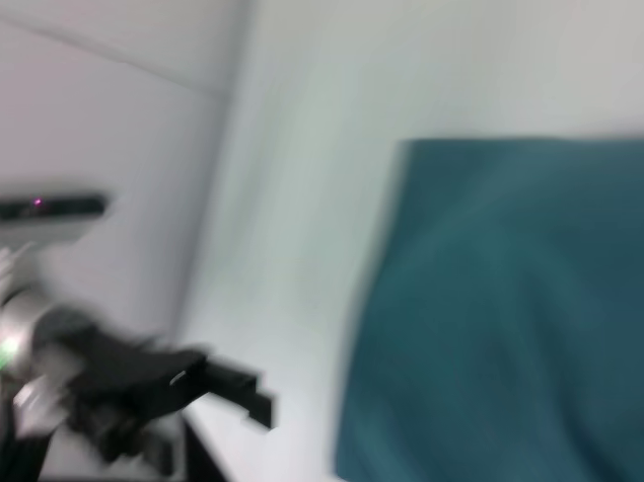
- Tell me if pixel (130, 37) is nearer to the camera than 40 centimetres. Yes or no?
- No
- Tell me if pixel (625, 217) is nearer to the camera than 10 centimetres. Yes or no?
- No
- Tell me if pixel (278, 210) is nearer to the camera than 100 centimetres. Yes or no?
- Yes
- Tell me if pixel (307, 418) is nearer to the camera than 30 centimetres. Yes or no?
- No
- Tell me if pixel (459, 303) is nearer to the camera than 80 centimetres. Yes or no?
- Yes
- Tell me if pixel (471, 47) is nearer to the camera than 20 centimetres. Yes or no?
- No
